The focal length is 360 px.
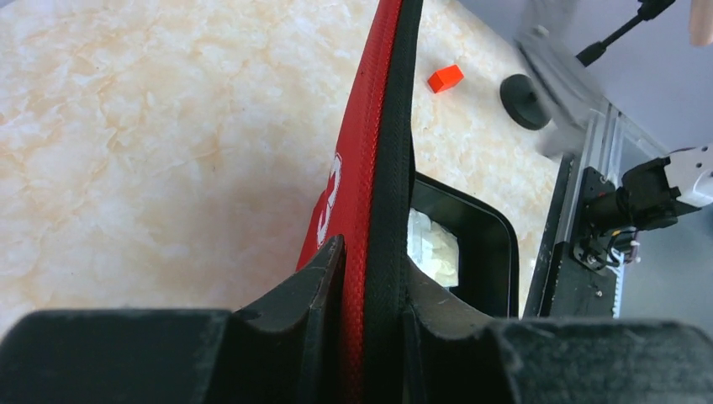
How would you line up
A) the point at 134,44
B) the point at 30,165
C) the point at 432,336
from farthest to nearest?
the point at 134,44
the point at 30,165
the point at 432,336

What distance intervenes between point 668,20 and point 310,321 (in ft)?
2.77

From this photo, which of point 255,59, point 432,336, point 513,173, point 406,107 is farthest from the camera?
point 513,173

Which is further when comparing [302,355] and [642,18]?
[642,18]

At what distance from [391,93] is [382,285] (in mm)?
62

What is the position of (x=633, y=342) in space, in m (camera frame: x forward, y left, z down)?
(0.032, -0.024, 0.012)

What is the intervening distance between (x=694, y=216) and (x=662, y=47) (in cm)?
35.8

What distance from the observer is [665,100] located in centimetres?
72.6

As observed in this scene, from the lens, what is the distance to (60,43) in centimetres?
38.0

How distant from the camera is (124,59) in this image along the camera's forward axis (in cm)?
40.1

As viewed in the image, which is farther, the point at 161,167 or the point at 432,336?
the point at 161,167

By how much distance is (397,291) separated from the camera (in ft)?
0.32

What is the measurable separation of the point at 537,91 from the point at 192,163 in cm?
59.5

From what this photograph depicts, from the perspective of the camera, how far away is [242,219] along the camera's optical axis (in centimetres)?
39.4

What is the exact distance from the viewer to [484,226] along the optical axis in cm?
45.5

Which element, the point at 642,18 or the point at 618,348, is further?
the point at 642,18

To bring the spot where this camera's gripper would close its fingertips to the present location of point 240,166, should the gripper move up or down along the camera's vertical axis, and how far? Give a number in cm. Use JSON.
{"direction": "up", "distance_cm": 6.0}

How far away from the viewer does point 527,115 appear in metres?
0.63

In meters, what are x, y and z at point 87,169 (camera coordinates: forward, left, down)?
(0.351, 0.269, -0.032)

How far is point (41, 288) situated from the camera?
0.31 m

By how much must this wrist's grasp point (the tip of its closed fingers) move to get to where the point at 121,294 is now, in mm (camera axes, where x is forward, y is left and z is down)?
(179, 220, 65)

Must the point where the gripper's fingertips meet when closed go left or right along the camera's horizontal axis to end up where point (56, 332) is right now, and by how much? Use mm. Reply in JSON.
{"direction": "left", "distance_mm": 28}

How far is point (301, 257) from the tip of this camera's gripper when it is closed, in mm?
258

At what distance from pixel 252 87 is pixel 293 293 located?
16.41 inches

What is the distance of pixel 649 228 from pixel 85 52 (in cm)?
74.8

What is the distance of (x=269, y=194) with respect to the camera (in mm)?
415

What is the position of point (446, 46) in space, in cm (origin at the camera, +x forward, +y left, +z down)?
(62.9, -14.5, -27.0)
